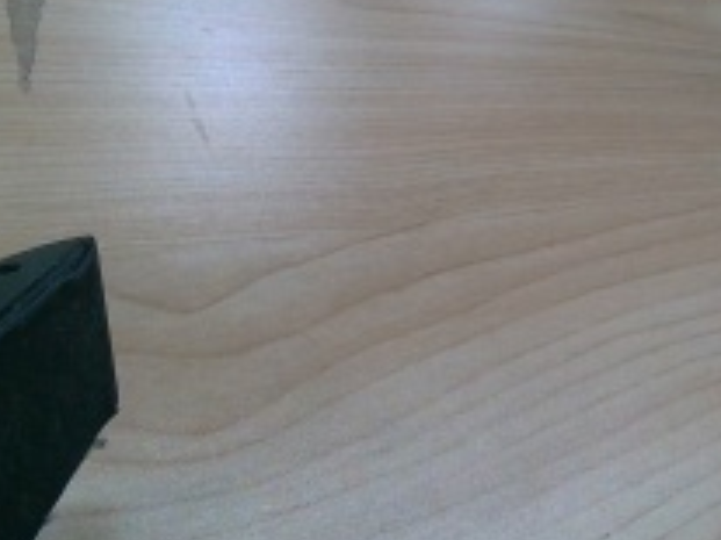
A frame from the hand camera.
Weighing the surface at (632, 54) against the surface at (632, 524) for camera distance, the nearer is the surface at (632, 524).
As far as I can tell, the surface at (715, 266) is 186 millimetres from the camera.
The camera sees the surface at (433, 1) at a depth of 240 millimetres.
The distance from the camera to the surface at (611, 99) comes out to 228 millimetres.
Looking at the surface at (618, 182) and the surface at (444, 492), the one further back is the surface at (618, 182).
